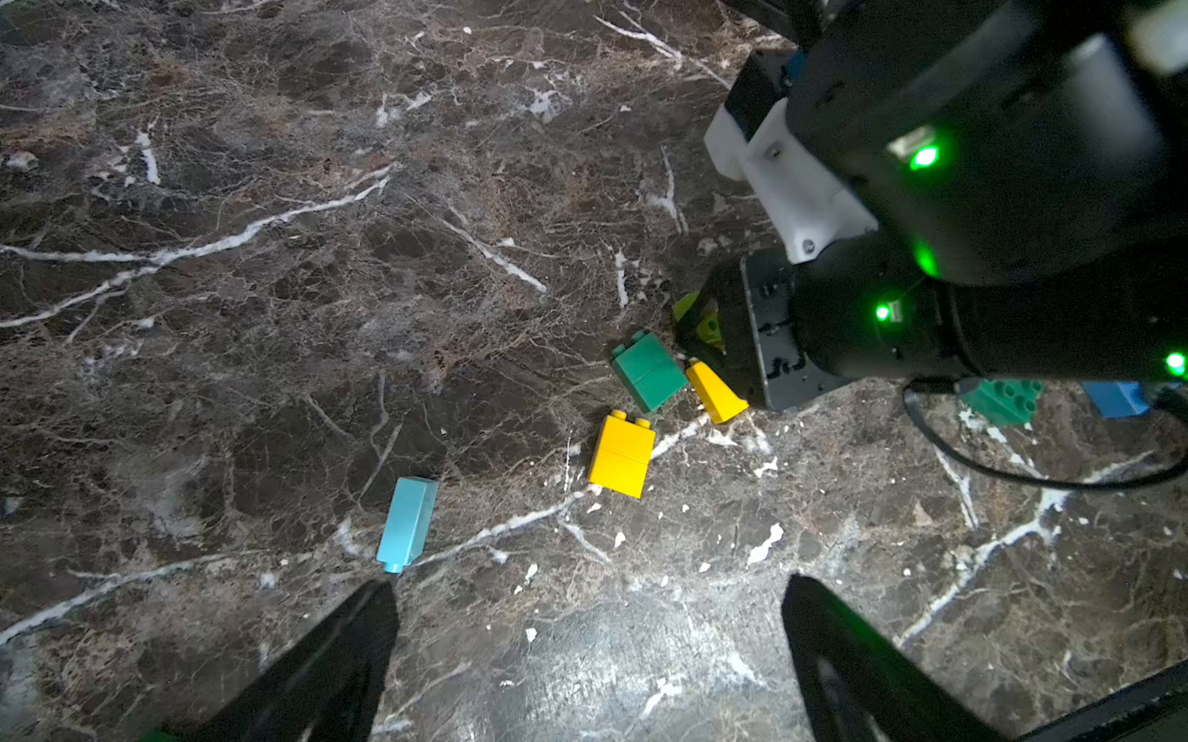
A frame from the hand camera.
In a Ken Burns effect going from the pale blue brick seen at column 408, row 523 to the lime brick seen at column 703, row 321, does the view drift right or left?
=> Right
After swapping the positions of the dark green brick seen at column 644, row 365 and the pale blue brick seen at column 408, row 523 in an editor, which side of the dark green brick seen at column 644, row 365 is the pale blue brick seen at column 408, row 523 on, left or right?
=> Right
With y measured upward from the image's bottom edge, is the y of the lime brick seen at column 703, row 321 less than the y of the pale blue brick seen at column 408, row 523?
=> No
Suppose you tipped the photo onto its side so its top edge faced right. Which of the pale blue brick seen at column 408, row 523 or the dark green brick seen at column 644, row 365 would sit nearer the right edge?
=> The dark green brick
